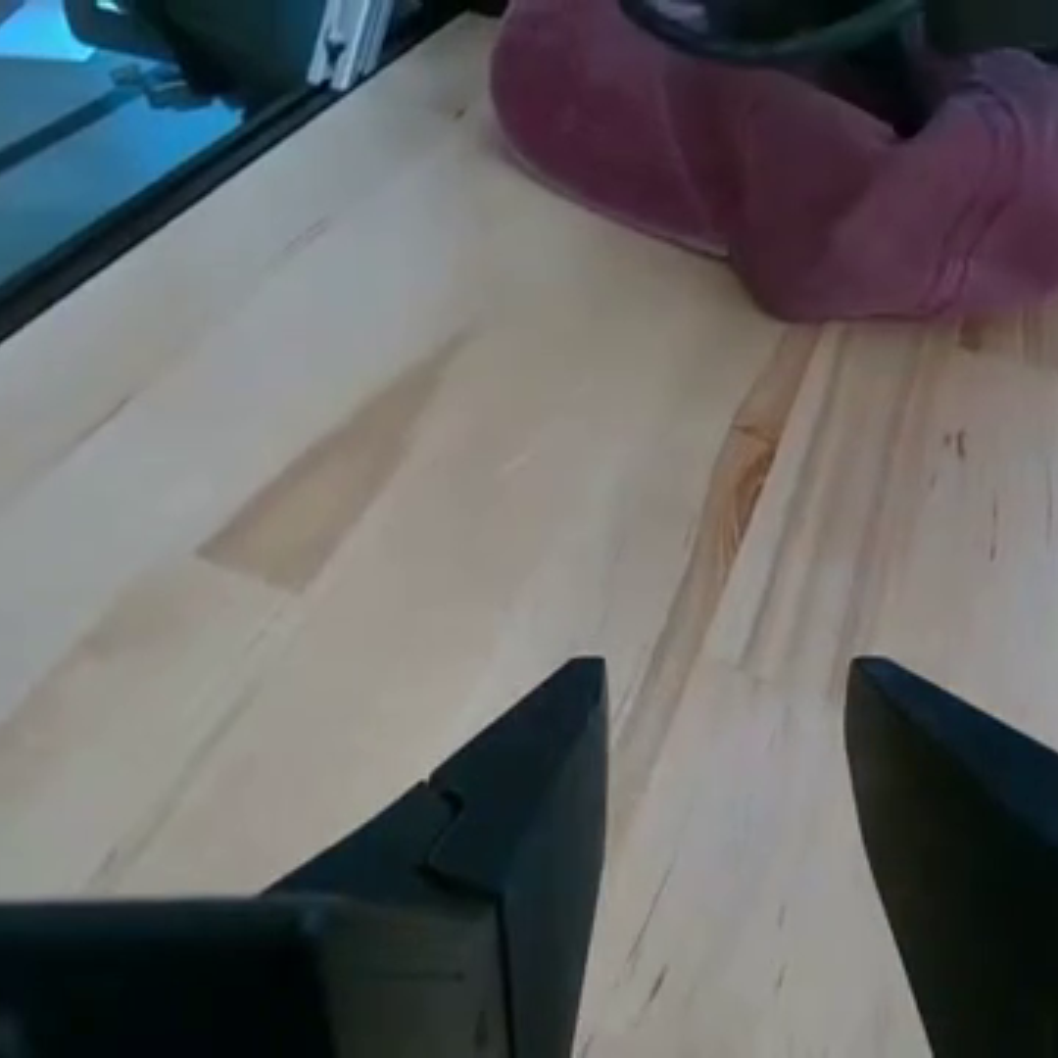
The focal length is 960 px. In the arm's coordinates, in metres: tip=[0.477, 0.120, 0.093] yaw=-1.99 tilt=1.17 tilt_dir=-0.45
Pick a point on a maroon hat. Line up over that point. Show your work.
Maroon hat: pixel (997, 210)
Spot straight below the gripper: (677, 1001)
Gap right in the image ≈ 0.101 m
Gap up in the image ≈ 0.219 m
Image right, in the arm's axes = (cos(yaw), sin(yaw)) = (cos(-1.99), sin(-1.99)) = (-0.407, -0.913)
Image up, in the arm's axes = (-sin(yaw), cos(yaw)) = (0.913, -0.407)
Move = gap right × image right + gap up × image up = 0.101 × (-0.407, -0.913) + 0.219 × (0.913, -0.407) = (0.159, -0.181) m
Goal = tip + move = (0.477, 0.120) + (0.159, -0.181) = (0.636, -0.061) m
Distance to move = √(0.159² + (-0.181)²) = 0.241 m
Lined up to begin with (within 0.02 m)? 0.241 ≥ 0.02, so no
